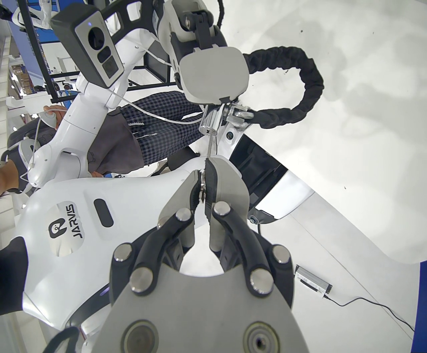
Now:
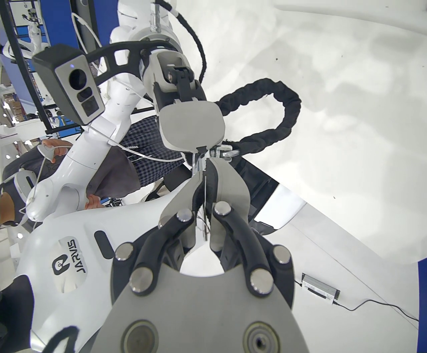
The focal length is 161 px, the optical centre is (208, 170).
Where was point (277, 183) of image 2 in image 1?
[284, 171]
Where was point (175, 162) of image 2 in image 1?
[181, 144]
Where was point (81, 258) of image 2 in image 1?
[79, 223]
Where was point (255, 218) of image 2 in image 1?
[256, 206]
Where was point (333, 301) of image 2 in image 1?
[324, 295]
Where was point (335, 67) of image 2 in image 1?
[364, 44]
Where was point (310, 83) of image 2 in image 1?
[334, 60]
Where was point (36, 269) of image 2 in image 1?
[33, 232]
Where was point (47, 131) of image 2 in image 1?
[53, 100]
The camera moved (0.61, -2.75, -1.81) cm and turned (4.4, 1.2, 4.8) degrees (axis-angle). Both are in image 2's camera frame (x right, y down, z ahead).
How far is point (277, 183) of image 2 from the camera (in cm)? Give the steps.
Match in image 1: (284, 171)
Lens distortion: small
With the camera's turn undone = (284, 171) rotated by (-4.4, -1.2, -4.8) degrees = (280, 177)
Parallax in y = 177 - 183 = -6 px, too small to triangulate
Depth ≈ 80.4 cm
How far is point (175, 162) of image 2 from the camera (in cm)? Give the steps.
Match in image 1: (181, 144)
Lens distortion: small
With the camera's turn undone = (181, 144) rotated by (-4.4, -1.2, -4.8) degrees = (176, 159)
Parallax in y = 159 - 162 = -3 px, too small to triangulate
Depth ≈ 97.9 cm
